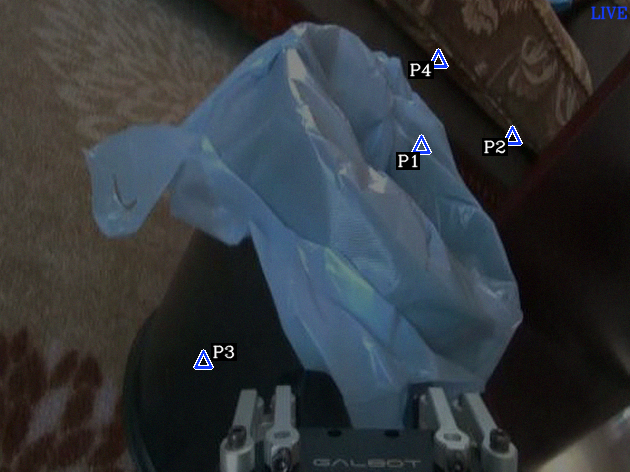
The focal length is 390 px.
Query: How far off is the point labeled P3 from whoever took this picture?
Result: 11.1 inches
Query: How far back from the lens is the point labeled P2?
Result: 39.6 inches
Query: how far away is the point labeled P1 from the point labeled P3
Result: 9.0 inches
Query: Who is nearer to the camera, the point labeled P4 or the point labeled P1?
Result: the point labeled P1
